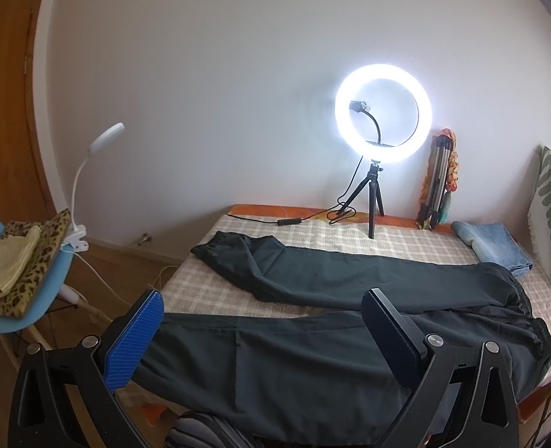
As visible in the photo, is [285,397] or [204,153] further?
[204,153]

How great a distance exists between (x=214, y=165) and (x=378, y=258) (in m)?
0.567

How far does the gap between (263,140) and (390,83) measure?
41.6cm

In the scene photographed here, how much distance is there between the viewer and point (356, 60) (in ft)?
1.623

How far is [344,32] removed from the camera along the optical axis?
45.6cm

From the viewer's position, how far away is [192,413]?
0.208m

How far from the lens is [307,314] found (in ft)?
1.265

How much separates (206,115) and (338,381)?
0.740 m

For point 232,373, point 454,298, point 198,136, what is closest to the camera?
point 232,373

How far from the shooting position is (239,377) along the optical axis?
0.274 metres

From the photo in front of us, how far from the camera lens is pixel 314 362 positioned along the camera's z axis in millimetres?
293

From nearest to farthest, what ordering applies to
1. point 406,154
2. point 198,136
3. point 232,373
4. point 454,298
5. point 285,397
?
point 285,397, point 232,373, point 454,298, point 406,154, point 198,136

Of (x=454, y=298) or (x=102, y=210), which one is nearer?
(x=454, y=298)

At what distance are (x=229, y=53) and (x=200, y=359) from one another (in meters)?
0.733

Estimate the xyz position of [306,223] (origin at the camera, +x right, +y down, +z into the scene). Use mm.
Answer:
(90, -2, 681)

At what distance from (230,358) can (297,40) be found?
72.7cm

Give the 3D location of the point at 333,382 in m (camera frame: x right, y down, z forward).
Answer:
(0.081, 0.215, 0.263)

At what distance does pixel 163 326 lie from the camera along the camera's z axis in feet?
1.121

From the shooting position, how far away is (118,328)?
6.9cm

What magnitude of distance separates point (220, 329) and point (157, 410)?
0.174m

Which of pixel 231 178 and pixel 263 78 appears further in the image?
pixel 231 178

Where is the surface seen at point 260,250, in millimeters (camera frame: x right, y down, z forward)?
(-34, 60, 523)

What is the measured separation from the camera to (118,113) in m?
0.689
